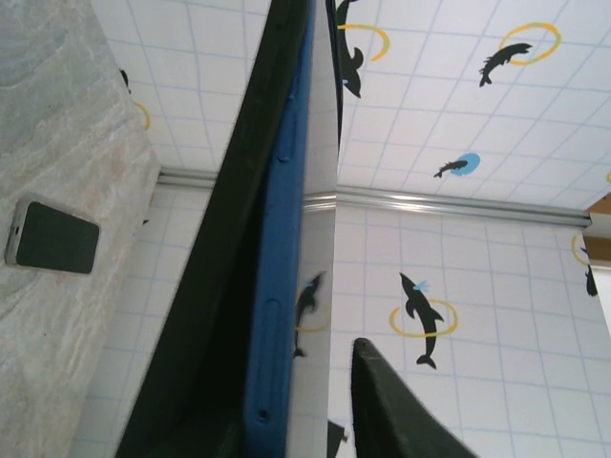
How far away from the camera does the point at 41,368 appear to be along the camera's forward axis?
0.447 meters

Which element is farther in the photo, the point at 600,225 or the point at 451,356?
the point at 600,225

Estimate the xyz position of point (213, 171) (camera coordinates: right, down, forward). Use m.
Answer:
(-0.198, -0.129, 0.813)

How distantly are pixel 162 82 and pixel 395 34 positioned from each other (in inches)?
14.61

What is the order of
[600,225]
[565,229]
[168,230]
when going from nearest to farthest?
[168,230]
[565,229]
[600,225]

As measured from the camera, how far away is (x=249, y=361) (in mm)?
68

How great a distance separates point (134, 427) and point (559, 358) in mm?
861

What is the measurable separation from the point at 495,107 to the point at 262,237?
655mm

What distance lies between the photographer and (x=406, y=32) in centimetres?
50.4

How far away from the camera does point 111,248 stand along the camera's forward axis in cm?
59.1

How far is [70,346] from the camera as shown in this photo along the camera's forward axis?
0.504 meters

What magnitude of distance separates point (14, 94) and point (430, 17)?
487mm

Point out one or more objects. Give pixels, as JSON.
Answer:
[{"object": "glossy screen", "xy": [321, 143]}]

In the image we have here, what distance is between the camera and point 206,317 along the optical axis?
66 millimetres

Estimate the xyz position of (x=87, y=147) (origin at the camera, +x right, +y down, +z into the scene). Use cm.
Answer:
(-29.1, -11.2, 49.7)

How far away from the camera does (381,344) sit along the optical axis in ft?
2.305

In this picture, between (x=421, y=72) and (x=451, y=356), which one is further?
(x=451, y=356)

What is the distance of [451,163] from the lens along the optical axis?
28.86 inches
